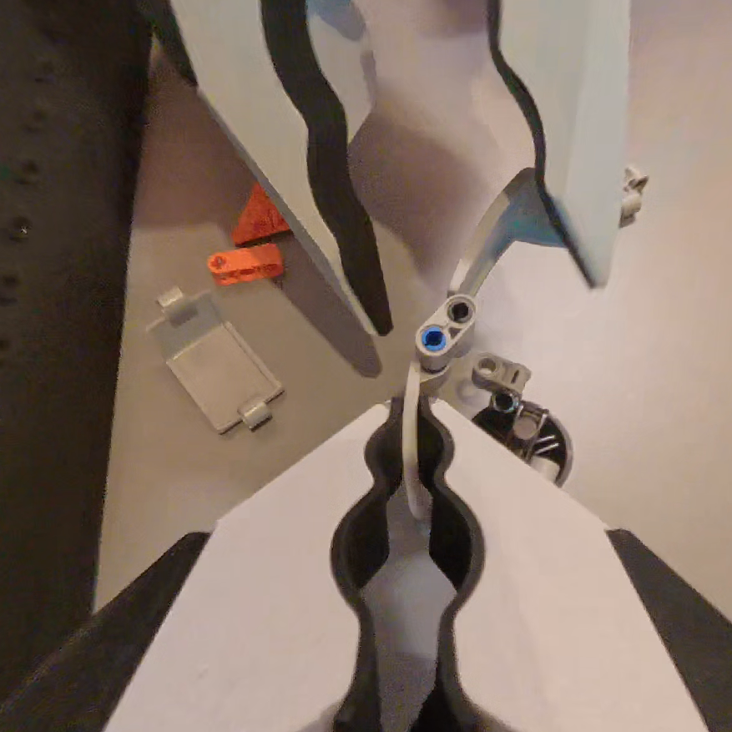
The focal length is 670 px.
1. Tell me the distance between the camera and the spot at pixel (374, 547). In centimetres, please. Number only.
10.3
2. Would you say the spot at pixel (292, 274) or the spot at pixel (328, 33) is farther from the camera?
spot at pixel (292, 274)
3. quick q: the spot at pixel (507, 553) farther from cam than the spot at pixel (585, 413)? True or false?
false
